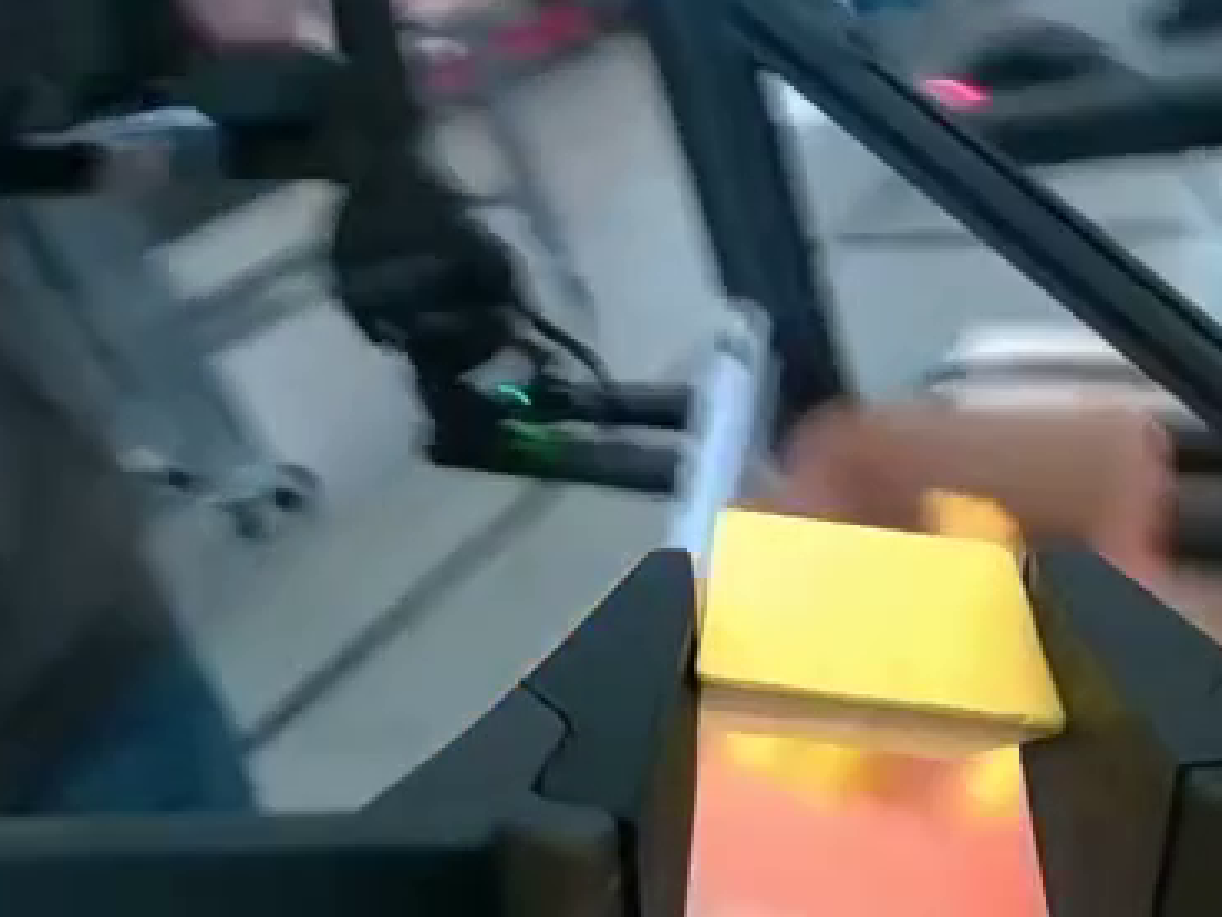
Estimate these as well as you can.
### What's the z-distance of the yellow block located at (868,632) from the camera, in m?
0.090 meters

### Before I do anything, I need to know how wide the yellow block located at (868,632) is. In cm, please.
1.9 centimeters

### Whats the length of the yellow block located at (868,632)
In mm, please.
28 millimeters

